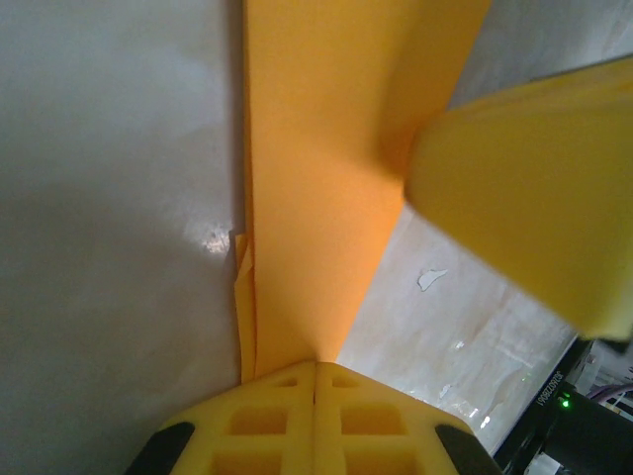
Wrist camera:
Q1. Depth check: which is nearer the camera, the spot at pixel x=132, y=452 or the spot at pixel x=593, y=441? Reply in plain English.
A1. The spot at pixel x=132, y=452 is nearer.

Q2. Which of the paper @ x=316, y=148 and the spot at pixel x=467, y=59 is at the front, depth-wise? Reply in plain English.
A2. The paper @ x=316, y=148 is closest.

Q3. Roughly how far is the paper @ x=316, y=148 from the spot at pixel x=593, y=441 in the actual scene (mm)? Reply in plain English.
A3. About 375 mm apart.

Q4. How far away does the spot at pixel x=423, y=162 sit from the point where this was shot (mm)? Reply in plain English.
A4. Close to 65 mm.

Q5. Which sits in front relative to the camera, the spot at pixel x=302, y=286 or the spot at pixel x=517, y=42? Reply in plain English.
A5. The spot at pixel x=302, y=286, by the look of it.

